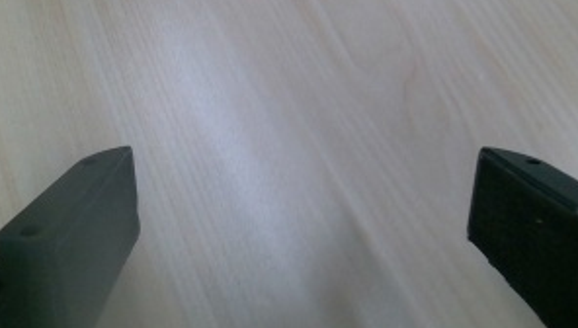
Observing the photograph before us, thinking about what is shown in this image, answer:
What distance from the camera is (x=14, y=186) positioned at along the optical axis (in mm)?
122

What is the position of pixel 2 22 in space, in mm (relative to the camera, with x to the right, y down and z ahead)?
(-98, -49, 137)

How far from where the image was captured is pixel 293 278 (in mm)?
133

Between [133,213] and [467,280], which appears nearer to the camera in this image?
[133,213]

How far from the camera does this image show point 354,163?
0.492 ft

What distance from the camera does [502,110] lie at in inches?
6.74

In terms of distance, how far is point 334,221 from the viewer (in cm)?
14.2

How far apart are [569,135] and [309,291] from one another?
12.4 cm

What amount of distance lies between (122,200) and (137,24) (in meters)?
0.089

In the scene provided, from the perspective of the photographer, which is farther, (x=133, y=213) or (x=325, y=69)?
(x=325, y=69)

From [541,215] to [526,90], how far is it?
120mm

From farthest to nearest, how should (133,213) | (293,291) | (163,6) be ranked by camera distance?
(163,6)
(293,291)
(133,213)

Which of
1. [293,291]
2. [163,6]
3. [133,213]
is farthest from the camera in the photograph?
[163,6]

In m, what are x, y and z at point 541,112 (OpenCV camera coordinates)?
(0.102, -0.021, 0.175)

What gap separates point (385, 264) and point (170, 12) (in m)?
0.117

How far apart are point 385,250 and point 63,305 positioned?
103mm

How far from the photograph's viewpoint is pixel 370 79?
0.163 m

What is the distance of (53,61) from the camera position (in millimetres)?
137

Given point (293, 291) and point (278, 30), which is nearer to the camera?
point (293, 291)

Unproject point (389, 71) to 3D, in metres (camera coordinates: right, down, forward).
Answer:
(0.039, -0.036, 0.166)

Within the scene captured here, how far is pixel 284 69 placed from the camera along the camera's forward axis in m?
0.156

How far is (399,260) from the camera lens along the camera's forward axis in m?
0.142

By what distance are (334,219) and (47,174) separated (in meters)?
0.091
